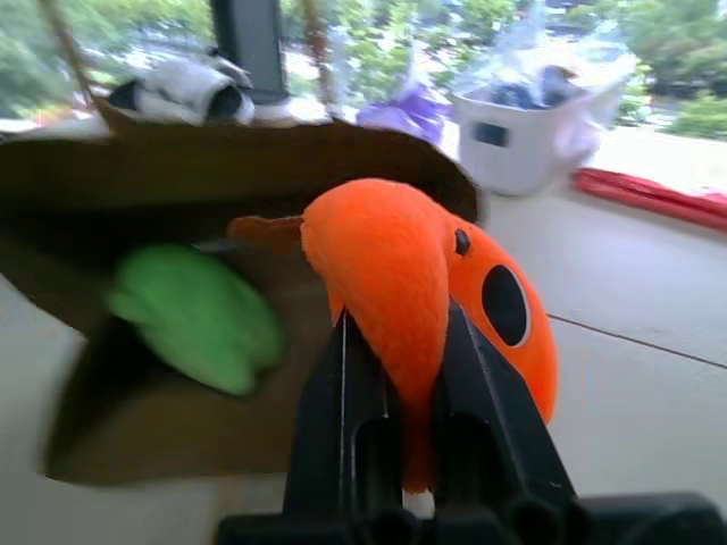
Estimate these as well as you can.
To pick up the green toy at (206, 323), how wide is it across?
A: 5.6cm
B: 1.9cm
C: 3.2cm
A
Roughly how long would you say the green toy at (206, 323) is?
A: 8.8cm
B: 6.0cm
A
